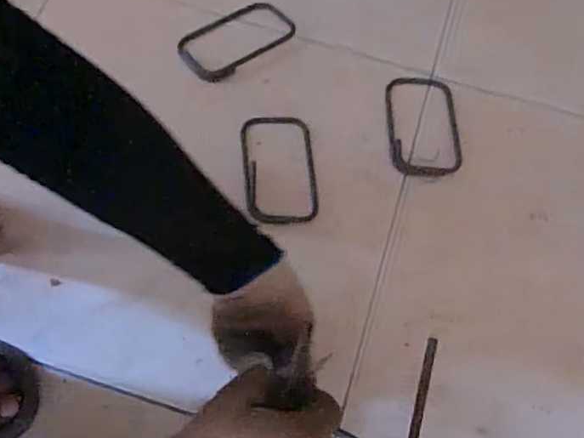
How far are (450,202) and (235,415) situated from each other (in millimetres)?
400

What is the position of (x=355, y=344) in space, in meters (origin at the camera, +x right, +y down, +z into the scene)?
(0.066, 0.133, 0.570)

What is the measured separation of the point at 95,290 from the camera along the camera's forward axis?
22.25 inches

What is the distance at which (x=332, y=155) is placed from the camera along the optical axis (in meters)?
0.683

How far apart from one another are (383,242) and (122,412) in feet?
1.105

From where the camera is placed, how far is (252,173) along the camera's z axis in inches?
25.44

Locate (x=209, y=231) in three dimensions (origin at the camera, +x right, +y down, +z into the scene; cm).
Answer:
(-6.7, 1.2, 44.0)

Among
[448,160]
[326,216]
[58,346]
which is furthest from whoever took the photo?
[448,160]

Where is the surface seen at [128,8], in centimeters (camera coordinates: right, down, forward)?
(-21.5, -26.5, 75.8)

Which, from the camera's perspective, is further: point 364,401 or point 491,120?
point 491,120

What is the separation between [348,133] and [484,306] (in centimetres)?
25.9

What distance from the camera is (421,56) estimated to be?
798 mm

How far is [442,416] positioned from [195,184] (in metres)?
0.338

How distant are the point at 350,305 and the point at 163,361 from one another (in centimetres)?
20.6

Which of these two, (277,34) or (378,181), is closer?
(378,181)

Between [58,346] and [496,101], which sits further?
[496,101]

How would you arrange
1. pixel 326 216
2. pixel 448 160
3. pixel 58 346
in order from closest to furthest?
1. pixel 58 346
2. pixel 326 216
3. pixel 448 160

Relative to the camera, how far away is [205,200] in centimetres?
43.3

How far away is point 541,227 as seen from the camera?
0.665 meters

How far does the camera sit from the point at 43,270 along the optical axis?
22.27 inches

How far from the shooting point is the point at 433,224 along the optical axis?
0.653m

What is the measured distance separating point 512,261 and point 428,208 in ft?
0.362

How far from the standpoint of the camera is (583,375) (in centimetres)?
57.6
